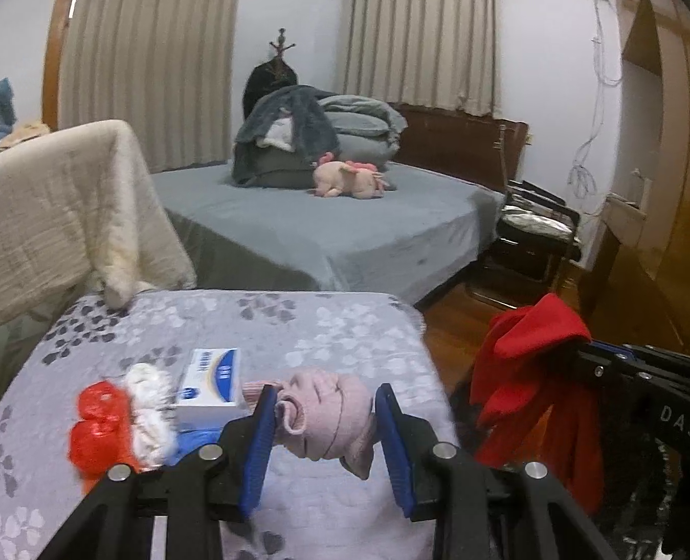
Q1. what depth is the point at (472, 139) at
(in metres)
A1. 2.13 meters.

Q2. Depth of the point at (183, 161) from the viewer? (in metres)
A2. 2.23 meters.

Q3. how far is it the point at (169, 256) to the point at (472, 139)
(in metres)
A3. 2.32 meters.

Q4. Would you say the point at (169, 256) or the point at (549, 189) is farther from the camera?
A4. The point at (549, 189).

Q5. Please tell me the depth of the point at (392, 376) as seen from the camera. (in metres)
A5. 0.34 meters.

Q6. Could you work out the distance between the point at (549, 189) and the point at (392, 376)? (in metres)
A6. 2.34 meters.

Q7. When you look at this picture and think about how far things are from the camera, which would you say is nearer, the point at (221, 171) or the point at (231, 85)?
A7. The point at (221, 171).

